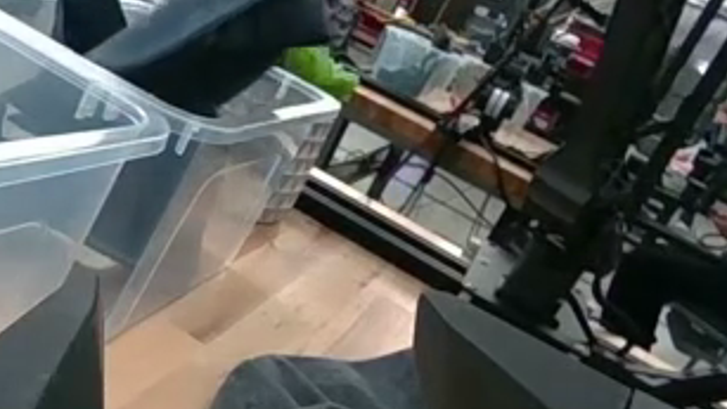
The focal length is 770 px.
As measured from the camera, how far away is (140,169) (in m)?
0.372

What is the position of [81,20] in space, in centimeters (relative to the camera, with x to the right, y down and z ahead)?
(-18.2, -12.0, 47.1)

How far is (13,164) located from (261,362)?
264mm

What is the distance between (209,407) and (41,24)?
264mm

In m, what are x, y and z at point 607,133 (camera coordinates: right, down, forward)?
(0.209, -0.063, 0.717)

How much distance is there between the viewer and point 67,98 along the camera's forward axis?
341mm

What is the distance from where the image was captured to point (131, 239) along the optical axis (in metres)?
0.392

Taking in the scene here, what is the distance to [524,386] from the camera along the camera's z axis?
7.8cm

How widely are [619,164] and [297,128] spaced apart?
0.357 meters

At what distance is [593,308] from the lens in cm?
86.7

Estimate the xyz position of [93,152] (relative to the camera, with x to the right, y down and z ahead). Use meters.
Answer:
(-0.099, -0.019, 0.268)

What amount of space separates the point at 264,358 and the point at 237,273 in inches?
6.39

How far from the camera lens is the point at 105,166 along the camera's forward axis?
0.298 meters

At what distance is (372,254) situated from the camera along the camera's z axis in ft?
2.768

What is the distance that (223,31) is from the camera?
0.396 meters

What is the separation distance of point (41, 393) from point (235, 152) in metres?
0.372

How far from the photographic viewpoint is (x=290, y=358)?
1.598ft
